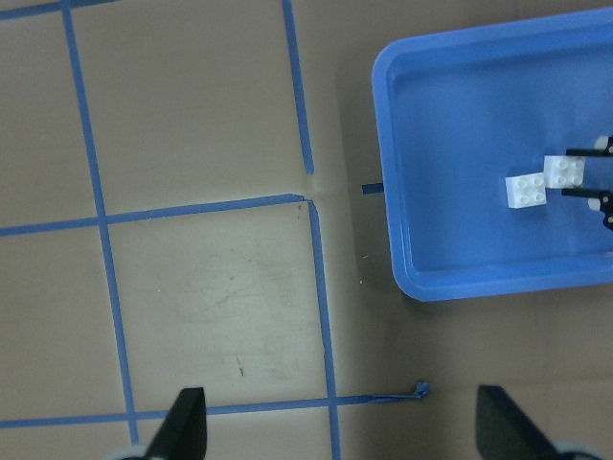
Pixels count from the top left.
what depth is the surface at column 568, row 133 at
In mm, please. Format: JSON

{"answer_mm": 467}

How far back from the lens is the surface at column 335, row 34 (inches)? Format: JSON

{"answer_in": 18.5}

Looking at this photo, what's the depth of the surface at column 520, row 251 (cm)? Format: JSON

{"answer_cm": 48.5}

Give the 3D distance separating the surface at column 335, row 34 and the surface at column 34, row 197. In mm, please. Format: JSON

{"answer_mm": 388}

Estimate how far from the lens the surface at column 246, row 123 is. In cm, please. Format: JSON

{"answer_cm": 48.7}

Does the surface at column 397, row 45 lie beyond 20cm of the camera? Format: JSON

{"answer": true}

